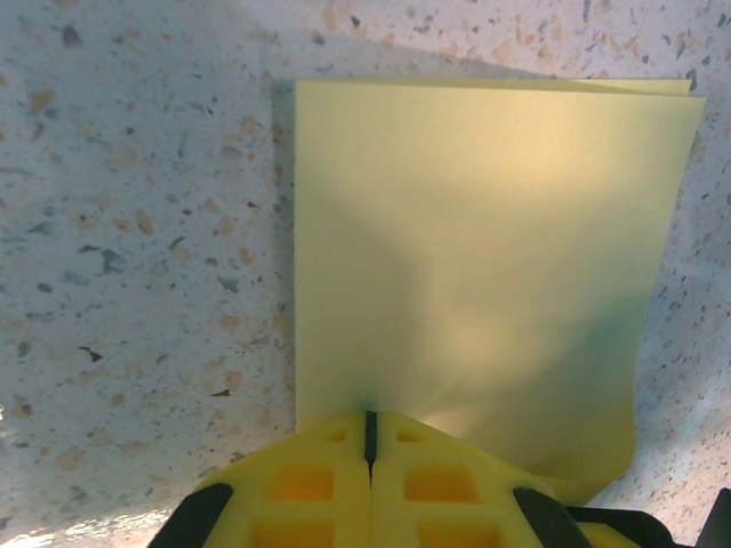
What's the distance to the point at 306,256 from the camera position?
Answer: Approximately 7.4 centimeters
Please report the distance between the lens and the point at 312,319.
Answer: Approximately 7.9 centimeters
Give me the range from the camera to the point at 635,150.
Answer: Approximately 9.4 centimeters
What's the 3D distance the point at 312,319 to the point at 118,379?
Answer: Approximately 3.2 centimeters
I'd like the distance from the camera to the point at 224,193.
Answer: Approximately 6.7 centimeters
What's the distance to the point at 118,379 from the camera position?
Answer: Approximately 7.0 centimeters
